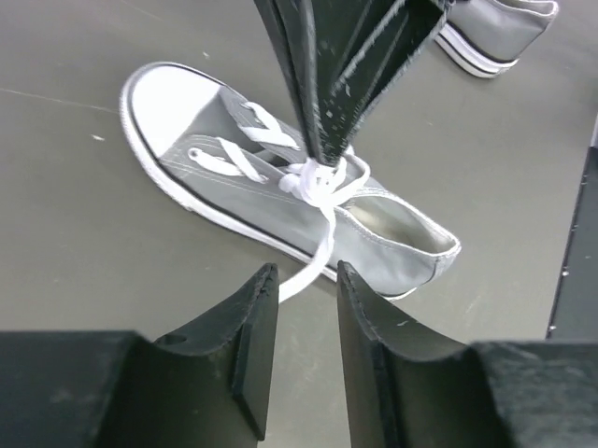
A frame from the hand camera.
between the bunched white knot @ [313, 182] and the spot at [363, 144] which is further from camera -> spot at [363, 144]
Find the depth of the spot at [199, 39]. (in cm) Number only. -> 31.5
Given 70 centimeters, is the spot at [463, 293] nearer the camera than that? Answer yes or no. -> yes
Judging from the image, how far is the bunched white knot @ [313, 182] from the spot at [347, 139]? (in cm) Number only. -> 4.9
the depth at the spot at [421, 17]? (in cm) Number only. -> 14.2
